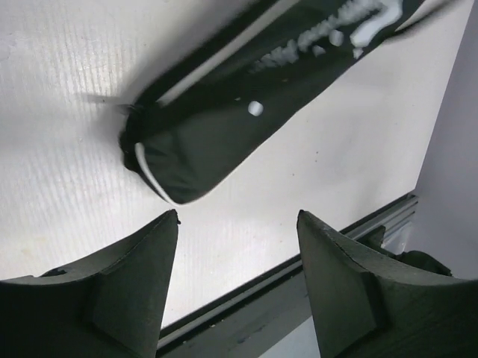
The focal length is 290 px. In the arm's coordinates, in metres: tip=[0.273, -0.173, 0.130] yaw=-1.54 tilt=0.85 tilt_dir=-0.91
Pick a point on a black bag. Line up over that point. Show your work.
Black bag: pixel (184, 143)
Where the gripper would land: (154, 169)
Offset right in the image: about 0.022 m
Offset up in the image: about 0.016 m
Image right, in the arm's axes = (cos(yaw), sin(yaw)) = (cos(-1.54), sin(-1.54)) = (0.031, -1.000)
Image up, in the arm's axes = (-sin(yaw), cos(yaw)) = (1.000, 0.031)
Move = offset right * image right + offset up * image up = 0.022 * (0.031, -1.000) + 0.016 * (1.000, 0.031) = (0.017, -0.022) m
Goal = tip + move = (0.273, -0.173) + (0.017, -0.022) = (0.290, -0.195) m
Distance to move = sqrt(0.017^2 + (-0.022)^2) = 0.028 m
Lined up to begin with (within 0.02 m)? 0.028 >= 0.02, so no
